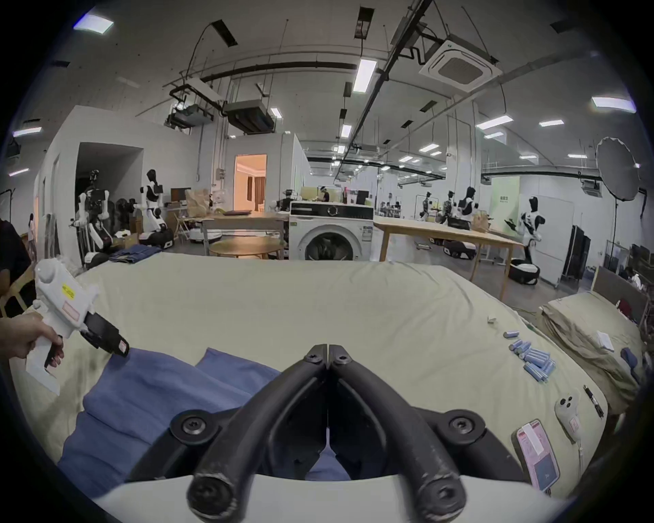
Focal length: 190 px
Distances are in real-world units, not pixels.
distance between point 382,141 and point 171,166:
27.6 ft
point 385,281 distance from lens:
2.4 ft
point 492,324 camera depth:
1.4 ft
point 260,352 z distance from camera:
1.1 ft
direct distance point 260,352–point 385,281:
1.7 ft
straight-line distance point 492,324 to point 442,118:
26.1 ft
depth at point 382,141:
25.1 ft
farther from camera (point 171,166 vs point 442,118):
Point 442,118
